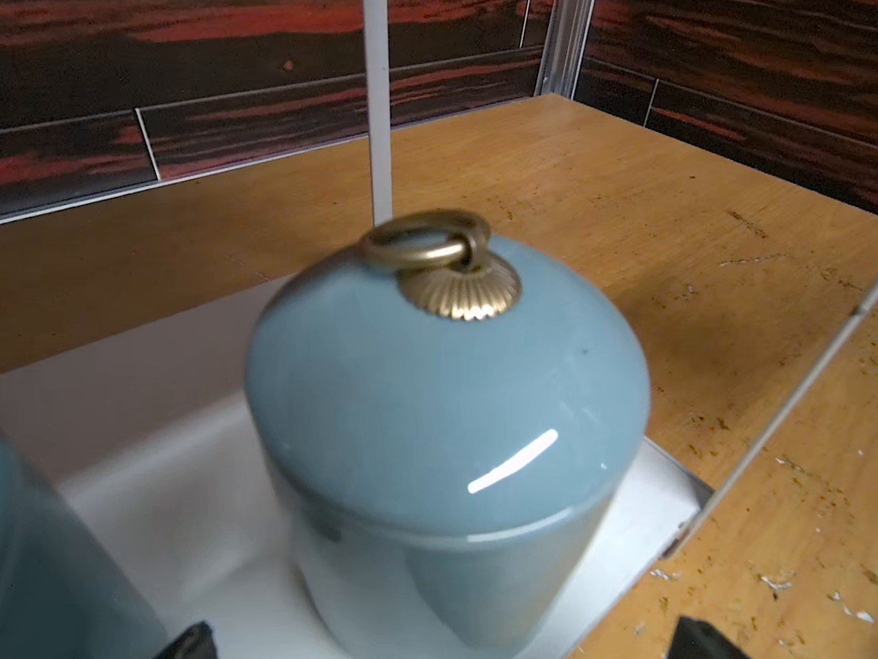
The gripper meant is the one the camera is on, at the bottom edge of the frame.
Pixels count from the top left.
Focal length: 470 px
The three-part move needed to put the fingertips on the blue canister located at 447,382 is 1 mm right, 56 mm up and 0 mm forward.
